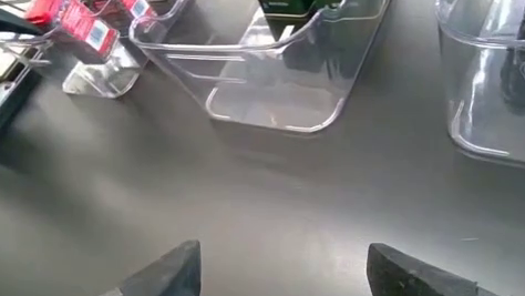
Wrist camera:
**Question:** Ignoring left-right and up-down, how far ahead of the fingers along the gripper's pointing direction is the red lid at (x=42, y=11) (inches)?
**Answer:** Looks like 13.5 in.

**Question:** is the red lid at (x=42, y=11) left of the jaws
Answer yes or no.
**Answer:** yes

